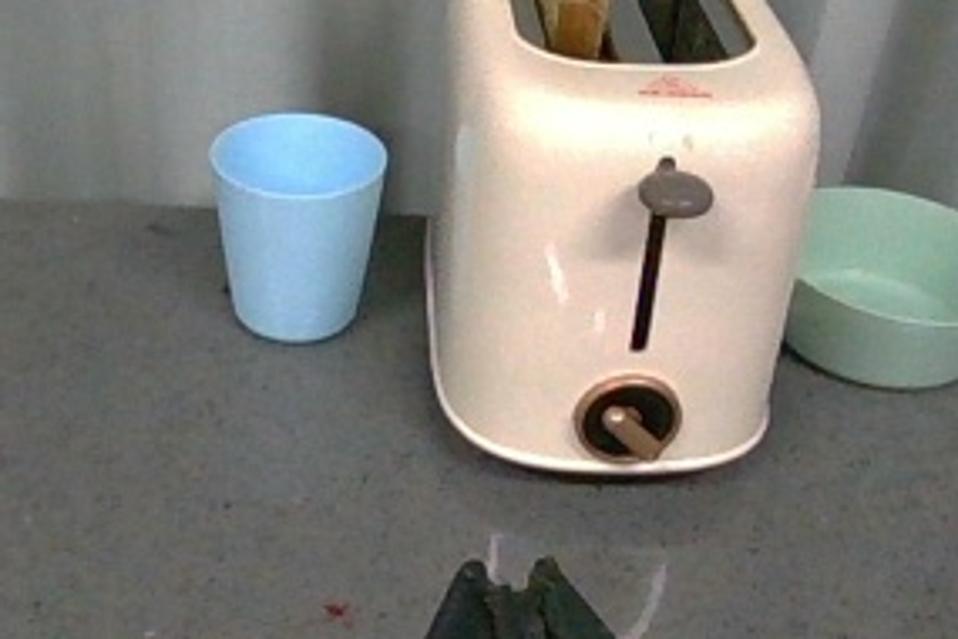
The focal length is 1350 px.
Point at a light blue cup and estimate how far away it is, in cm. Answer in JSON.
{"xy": [290, 200], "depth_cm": 56.9}
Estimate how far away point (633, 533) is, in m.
0.52
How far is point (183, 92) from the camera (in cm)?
69.1
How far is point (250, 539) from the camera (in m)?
0.51
